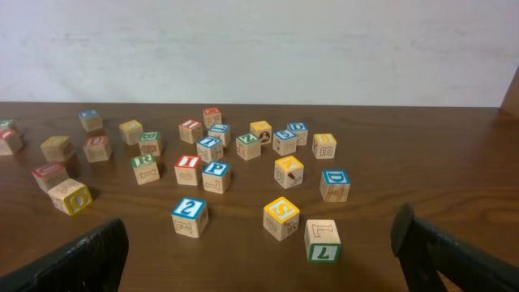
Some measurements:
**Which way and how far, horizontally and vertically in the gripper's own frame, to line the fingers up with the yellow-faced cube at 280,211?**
It's 2.4 centimetres to the right and 11.0 centimetres down.

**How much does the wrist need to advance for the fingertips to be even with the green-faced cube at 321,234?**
It's 12.7 centimetres.

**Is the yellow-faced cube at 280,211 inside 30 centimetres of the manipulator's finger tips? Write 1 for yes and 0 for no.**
1

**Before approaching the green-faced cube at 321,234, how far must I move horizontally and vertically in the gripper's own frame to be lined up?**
Aligning the claw with the green-faced cube at 321,234 in the gripper's frame takes 6.3 centimetres to the right and 11.7 centimetres down.

